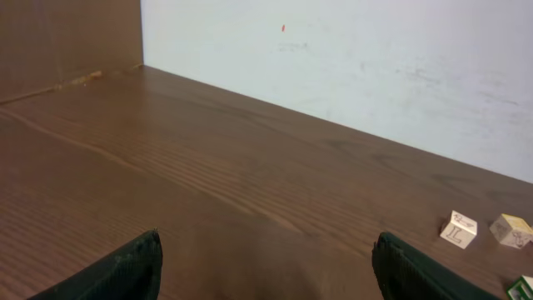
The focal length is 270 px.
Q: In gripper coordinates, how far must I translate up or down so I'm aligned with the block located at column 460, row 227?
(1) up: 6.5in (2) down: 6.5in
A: (2) down: 6.5in
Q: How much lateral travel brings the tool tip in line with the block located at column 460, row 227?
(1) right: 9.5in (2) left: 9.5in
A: (1) right: 9.5in
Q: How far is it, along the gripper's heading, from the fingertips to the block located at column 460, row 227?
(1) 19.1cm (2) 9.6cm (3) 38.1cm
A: (1) 19.1cm
